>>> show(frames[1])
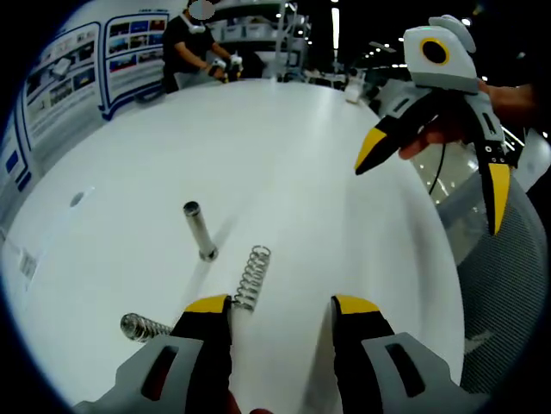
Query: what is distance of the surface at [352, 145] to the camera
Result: 33.8 cm
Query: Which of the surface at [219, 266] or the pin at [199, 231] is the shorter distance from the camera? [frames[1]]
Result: the pin at [199, 231]
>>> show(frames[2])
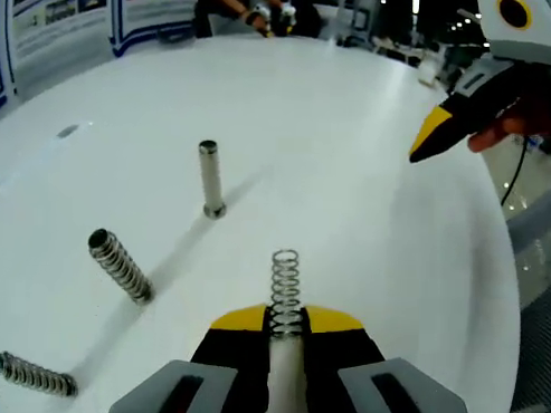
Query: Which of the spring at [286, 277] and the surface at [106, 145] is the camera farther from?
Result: the surface at [106, 145]
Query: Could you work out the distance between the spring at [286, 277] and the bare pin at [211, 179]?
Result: 7.6 cm
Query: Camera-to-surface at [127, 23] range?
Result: 123.9 cm
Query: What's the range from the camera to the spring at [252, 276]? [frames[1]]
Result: 13.7 cm
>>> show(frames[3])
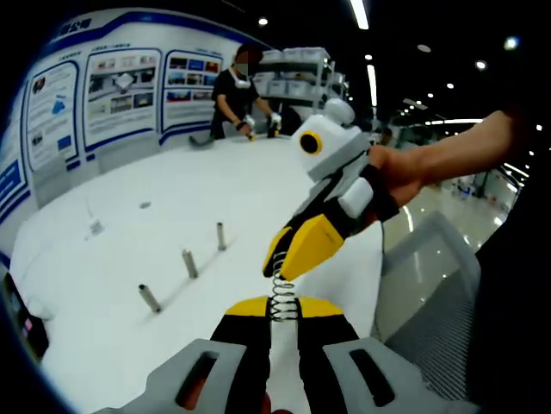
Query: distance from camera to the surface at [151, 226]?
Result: 35.0 cm
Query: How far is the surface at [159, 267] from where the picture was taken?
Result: 26.1 cm
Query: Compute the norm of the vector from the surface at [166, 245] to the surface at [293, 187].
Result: 43.2 cm
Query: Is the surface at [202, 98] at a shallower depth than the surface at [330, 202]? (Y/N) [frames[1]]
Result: N
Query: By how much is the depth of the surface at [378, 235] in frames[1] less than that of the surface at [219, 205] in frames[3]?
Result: 28.4 cm
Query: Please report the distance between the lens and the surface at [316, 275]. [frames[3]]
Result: 29.7 cm
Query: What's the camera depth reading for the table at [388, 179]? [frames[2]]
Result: 22.1 cm
